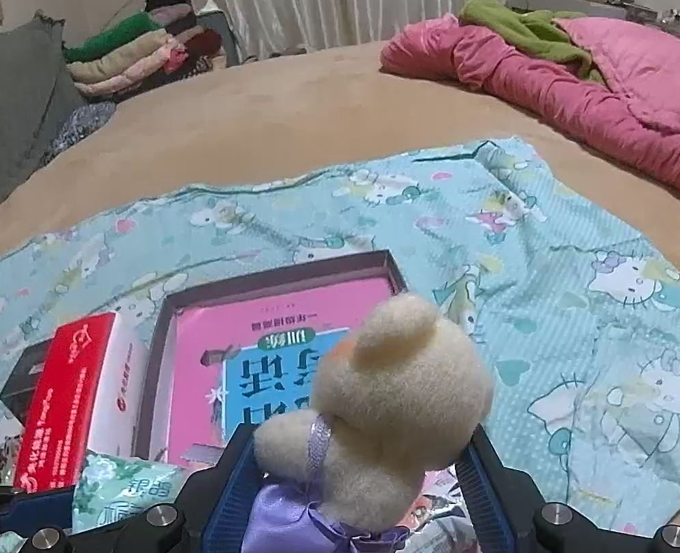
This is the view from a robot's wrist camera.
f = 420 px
I'd like the distance from the camera to the purple dress at (x=313, y=552). In m, please. Leave out the unit.
0.086
How far would I have to move to get from the purple dress at (x=313, y=552) to the cartoon-print sheet at (x=576, y=294) in a straight line in m? Leave out the unit.
0.359
i need the depth for the spot at pixel (x=136, y=73)
In m, please. Leave out the unit.
1.625
How far from the camera would you say the round bed at (x=304, y=131) is in m? Leave out the unit.
0.801
Range to the cartoon-print sheet at (x=576, y=294) in m? Leave out the unit.
0.355
which is nearer, the spot at pixel (x=564, y=326) or the spot at pixel (x=431, y=251)
spot at pixel (x=564, y=326)
Say the depth of the spot at pixel (x=98, y=433). In m, please. Leave out the unit.
0.231
